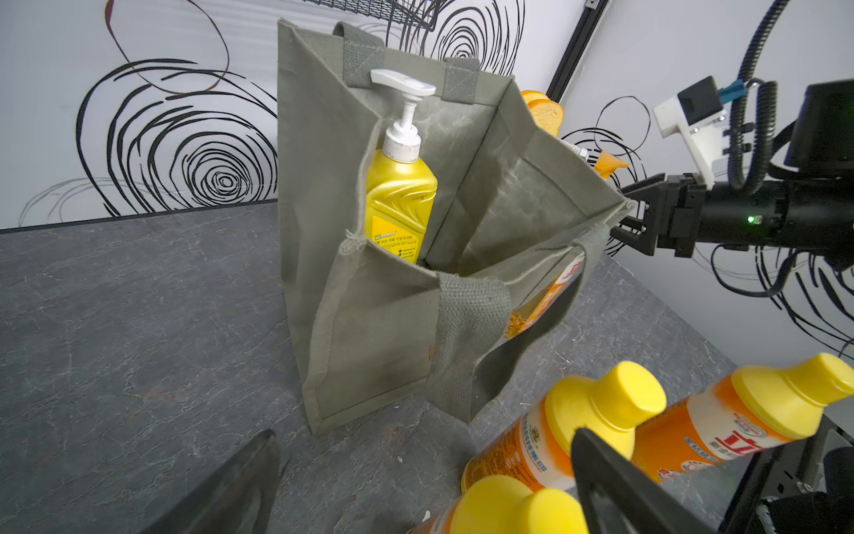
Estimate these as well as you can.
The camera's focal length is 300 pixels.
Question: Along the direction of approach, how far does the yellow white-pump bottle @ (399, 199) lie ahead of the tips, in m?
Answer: 0.236 m

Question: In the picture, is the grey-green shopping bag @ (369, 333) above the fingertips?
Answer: Yes

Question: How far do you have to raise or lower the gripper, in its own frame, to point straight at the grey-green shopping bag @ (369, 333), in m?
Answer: Down: 0.047 m

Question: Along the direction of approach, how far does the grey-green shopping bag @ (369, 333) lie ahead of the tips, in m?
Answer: 0.109 m

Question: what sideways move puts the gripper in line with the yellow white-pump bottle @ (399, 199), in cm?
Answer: Left: 2.5 cm

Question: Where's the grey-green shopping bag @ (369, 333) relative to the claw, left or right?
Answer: Left

